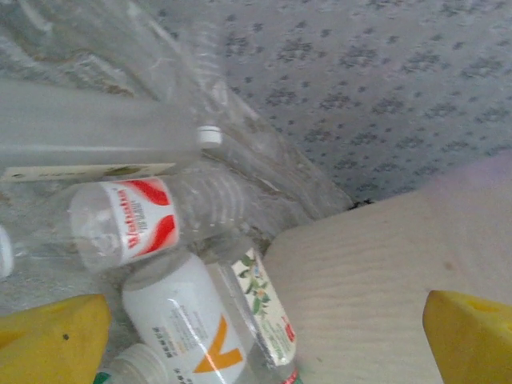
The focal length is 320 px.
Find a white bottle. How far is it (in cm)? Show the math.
Pixel: (173, 304)
Endpoints: (156, 352), (227, 313)
Size in pixels = √((227 − 156)² + (352 − 313)²) = 81 px
Actual size ≈ 5.9 cm
Depth = focal length × actual size / size in pixels = 320 × 5.9 / 81 = 23.3 cm
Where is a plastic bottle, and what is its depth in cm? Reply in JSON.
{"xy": [118, 223], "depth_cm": 20.4}
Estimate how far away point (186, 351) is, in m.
0.222
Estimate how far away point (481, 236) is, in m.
0.244
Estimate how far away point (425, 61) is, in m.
0.427
